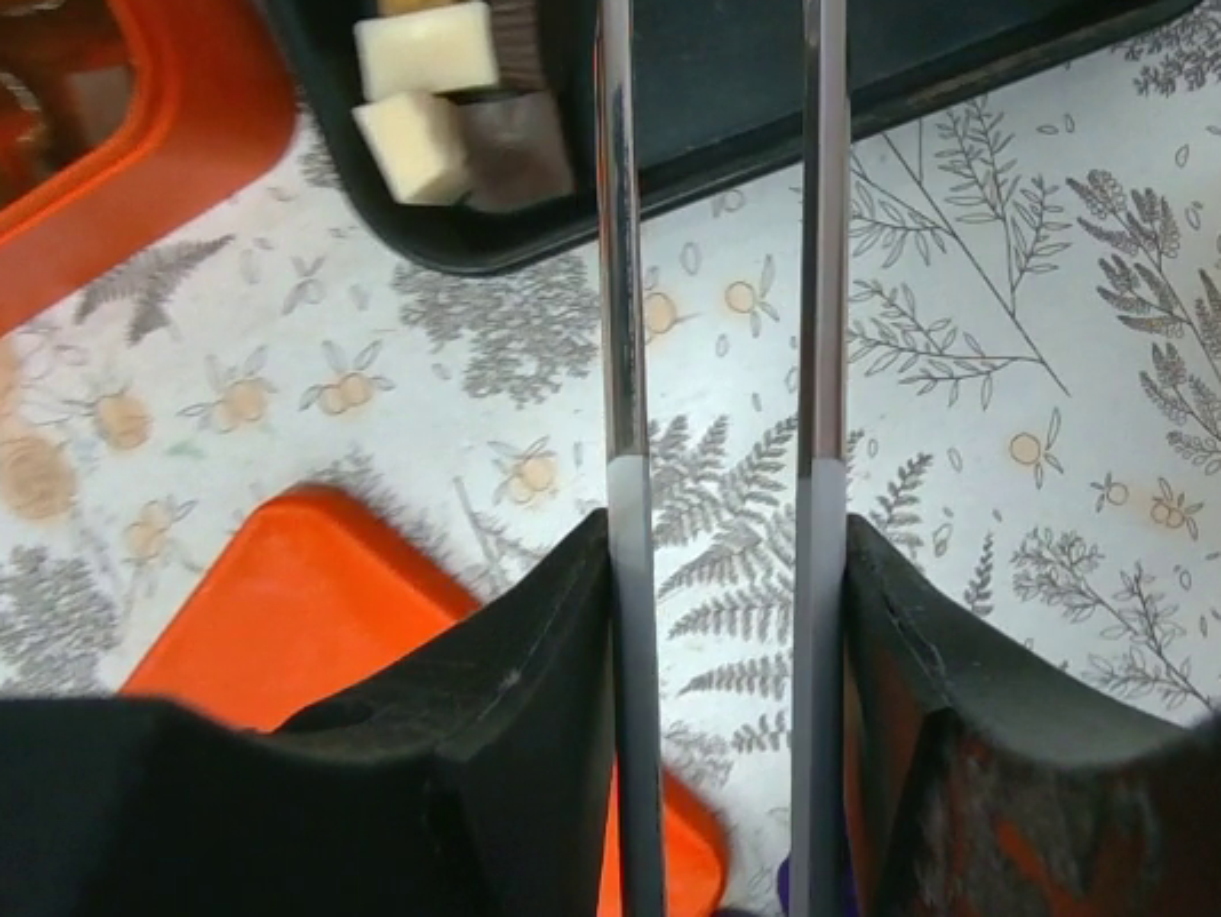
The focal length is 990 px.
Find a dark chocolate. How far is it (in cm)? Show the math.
Location: (520, 172)
Endpoints: (503, 97), (523, 207)
Size in the image = √((523 − 503)² + (207 − 97)²) = 112 px
Actual size ≈ 2.9 cm
Depth = focal length × actual size / size in the image = 990 × 2.9 / 112 = 25.6 cm
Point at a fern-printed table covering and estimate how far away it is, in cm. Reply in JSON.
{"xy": [1, 513], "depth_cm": 32.0}
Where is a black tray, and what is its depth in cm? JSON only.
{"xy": [970, 21], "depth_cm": 25.4}
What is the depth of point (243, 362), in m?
0.299
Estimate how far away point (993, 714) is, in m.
0.074
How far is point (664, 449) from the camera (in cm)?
28.5
